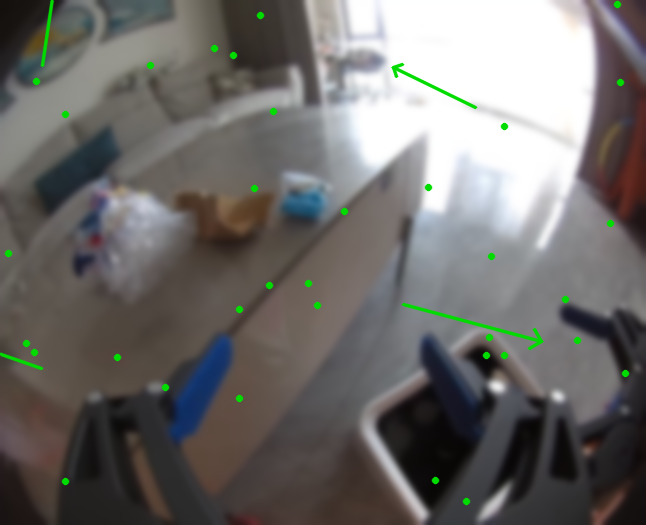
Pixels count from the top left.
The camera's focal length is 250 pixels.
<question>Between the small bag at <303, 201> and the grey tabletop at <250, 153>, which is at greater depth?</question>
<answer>the grey tabletop</answer>
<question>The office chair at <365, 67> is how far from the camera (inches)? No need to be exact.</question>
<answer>approx. 91 in</answer>
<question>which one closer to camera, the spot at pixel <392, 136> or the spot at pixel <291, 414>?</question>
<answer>the spot at pixel <392, 136></answer>
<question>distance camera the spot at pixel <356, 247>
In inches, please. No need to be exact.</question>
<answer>approx. 13 in</answer>
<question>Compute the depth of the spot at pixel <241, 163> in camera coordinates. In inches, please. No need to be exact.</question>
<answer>approx. 15 in</answer>
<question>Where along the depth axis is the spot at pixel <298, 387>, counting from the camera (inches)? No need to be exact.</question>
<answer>approx. 13 in</answer>
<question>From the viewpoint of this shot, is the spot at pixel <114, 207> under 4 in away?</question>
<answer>no</answer>
